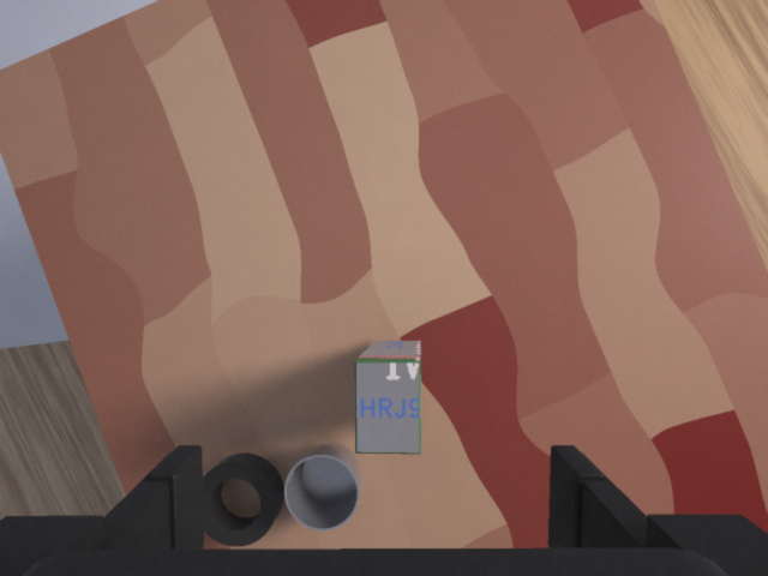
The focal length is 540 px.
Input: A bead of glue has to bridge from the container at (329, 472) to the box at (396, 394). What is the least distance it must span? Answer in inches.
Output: 1.2
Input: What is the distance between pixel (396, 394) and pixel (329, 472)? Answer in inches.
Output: 5.2
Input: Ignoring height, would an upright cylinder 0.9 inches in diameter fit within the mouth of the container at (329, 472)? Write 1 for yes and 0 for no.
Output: 1
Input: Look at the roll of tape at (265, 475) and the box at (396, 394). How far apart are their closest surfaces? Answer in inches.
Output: 3.0
